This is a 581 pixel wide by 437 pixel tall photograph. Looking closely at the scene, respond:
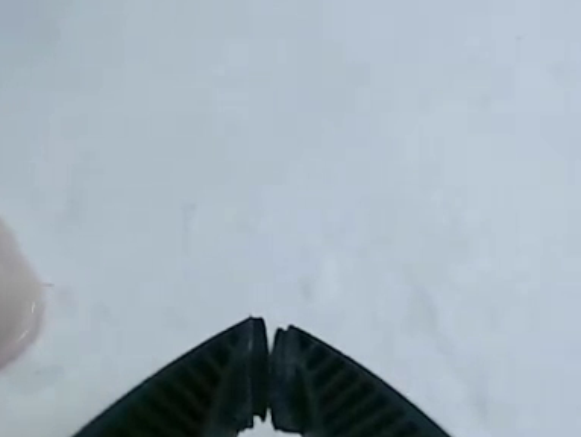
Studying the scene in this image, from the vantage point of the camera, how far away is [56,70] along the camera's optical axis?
1.121 feet

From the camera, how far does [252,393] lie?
129mm

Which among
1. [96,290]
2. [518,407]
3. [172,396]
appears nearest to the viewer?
[172,396]

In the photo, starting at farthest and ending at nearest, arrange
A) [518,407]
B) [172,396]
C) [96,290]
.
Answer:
[96,290]
[518,407]
[172,396]

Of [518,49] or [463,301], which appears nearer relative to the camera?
[463,301]

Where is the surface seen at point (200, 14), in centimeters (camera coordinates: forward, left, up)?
(34.6, 4.4, 10.1)

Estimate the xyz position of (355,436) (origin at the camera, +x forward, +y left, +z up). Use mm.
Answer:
(103, -10, -33)

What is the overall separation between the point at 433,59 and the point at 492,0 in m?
0.043

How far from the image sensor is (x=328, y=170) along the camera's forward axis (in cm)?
27.6

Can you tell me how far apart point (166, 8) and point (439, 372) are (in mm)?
233

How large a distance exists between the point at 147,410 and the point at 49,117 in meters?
0.246

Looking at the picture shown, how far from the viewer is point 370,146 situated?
27.9cm

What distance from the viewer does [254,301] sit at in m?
0.247

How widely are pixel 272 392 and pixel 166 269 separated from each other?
138 millimetres

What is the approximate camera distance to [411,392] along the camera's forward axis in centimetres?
21.8

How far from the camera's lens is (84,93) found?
1.077ft

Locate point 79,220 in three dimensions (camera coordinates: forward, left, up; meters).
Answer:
(0.283, 0.087, -0.001)

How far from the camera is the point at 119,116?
31.5 centimetres

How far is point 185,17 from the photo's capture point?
0.347 metres

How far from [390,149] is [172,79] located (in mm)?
112

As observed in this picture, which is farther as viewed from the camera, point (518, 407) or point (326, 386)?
point (518, 407)

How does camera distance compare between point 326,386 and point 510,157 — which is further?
point 510,157

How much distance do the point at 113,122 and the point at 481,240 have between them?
17.1 cm
